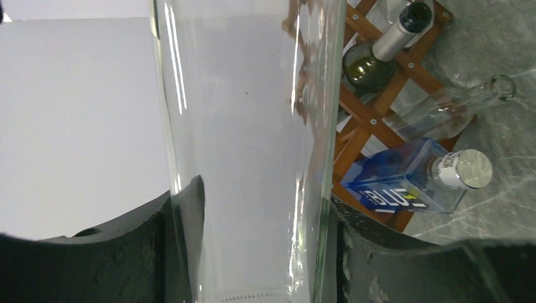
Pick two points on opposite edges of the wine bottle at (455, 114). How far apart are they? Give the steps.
True size ≈ 5.8 cm
Opposite edges: (442, 88), (463, 129)
Size in the image = sqrt((463 - 442)^2 + (129 - 88)^2) = 46 px
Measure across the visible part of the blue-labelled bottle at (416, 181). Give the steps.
True size ≈ 7.7 cm
Opposite edges: (416, 210), (417, 139)
Size in the image = sqrt((417 - 416)^2 + (210 - 139)^2) = 71 px
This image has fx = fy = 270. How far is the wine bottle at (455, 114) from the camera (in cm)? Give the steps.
Depth = focal length * true size / size in the image = 270 * 5.8 / 46 = 34.0 cm
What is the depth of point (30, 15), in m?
0.674
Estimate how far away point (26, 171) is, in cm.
56.2
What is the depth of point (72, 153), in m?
0.580
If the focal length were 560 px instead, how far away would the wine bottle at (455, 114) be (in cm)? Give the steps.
Depth = focal length * true size / size in the image = 560 * 5.8 / 46 = 70.6 cm
